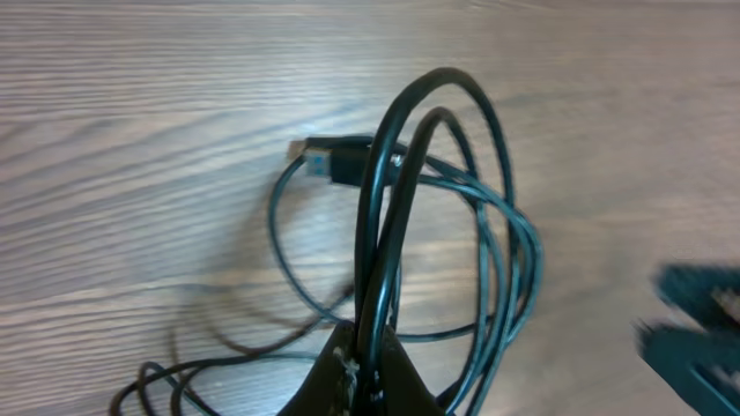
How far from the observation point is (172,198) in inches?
10.80

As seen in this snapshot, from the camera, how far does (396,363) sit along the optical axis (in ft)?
0.23

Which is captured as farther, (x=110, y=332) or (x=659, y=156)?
(x=659, y=156)

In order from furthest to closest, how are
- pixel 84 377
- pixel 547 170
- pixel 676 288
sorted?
pixel 547 170 → pixel 84 377 → pixel 676 288

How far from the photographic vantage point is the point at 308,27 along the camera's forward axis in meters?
0.30

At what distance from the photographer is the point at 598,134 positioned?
36.5 centimetres

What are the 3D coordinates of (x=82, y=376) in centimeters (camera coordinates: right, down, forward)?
(-20.1, 11.7, 25.9)

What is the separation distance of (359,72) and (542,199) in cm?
20.3

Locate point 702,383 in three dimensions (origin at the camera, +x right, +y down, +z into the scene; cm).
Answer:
(11.5, 6.1, 12.9)

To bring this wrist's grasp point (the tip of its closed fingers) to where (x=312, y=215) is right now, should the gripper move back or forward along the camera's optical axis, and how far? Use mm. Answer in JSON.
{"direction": "forward", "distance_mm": 203}

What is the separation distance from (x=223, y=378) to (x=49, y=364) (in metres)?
0.11

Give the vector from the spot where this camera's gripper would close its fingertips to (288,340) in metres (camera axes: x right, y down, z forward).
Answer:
(-0.064, 0.069, 0.198)

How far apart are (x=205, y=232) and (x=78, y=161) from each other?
9.8 centimetres

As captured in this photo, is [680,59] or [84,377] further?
[680,59]

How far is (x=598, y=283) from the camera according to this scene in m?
0.36

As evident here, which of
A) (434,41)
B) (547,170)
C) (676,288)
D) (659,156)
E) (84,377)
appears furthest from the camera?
(659,156)

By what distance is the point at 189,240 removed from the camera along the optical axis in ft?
0.91

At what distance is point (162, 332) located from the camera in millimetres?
271

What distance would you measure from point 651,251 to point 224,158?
1.365 feet

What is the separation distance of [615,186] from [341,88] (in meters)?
0.28

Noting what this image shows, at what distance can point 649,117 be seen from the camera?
0.38m

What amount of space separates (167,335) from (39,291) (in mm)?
87

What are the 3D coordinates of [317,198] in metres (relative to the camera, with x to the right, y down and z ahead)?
(-0.043, -0.009, 0.299)

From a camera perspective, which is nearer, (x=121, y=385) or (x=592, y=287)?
(x=121, y=385)

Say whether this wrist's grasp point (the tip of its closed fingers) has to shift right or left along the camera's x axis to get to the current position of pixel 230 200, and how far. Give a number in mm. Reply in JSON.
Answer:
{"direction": "left", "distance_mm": 105}

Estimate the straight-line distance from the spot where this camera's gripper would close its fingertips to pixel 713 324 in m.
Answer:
0.19

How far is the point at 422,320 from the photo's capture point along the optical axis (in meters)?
0.32
